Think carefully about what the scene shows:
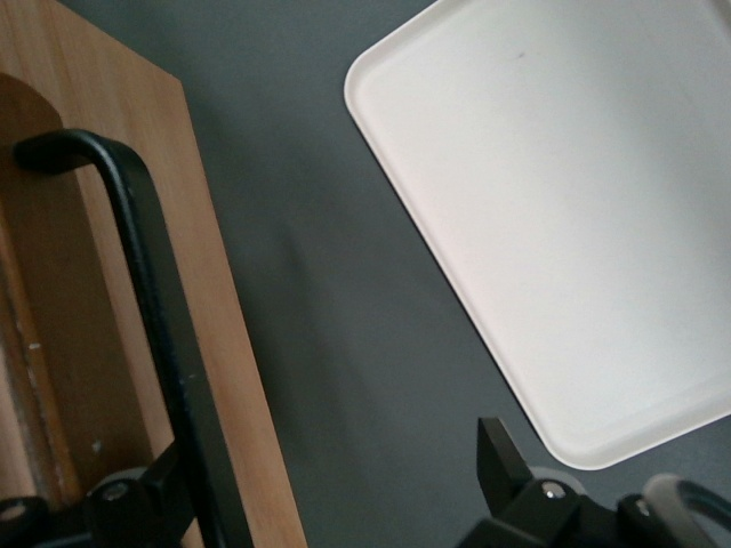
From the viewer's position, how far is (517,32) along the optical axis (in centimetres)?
33.9

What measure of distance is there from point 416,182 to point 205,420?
0.929ft

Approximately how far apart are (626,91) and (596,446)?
0.28 meters

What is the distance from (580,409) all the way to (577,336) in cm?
6.0

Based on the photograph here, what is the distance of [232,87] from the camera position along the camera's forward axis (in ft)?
1.27

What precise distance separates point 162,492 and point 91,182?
0.11 metres

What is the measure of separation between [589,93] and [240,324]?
30.5cm

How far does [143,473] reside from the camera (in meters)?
0.11

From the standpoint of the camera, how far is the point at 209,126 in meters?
0.40

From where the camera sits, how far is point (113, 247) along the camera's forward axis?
0.508 feet

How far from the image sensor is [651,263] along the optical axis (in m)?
0.33

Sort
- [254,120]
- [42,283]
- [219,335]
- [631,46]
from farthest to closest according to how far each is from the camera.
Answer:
[254,120]
[631,46]
[219,335]
[42,283]

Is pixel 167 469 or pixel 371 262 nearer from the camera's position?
pixel 167 469

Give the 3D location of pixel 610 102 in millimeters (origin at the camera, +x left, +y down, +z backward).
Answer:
(-182, -131, -331)

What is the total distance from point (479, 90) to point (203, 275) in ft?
0.86

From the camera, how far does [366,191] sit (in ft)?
1.22

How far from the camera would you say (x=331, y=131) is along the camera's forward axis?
374mm

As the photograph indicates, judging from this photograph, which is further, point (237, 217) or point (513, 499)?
point (237, 217)

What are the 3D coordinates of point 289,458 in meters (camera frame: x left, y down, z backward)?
(0.075, 0.170, -0.405)

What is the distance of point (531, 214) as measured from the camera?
34.7 centimetres

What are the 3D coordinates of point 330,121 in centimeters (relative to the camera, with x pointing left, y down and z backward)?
(3.4, -13.0, -37.3)

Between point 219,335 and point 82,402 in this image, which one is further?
point 219,335

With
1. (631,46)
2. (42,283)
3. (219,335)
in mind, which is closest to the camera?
(42,283)
